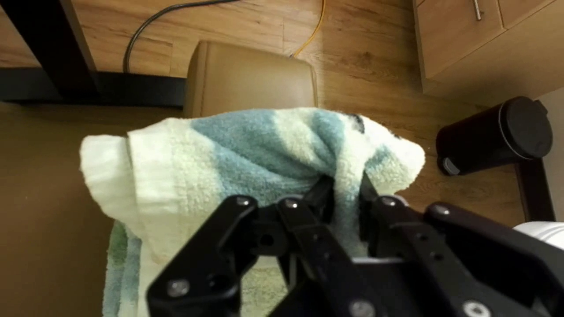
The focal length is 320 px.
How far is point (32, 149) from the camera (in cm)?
37.4
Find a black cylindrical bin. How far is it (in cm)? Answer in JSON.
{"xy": [502, 137], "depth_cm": 101.4}
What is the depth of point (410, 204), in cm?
113.1
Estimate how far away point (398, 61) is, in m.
1.284
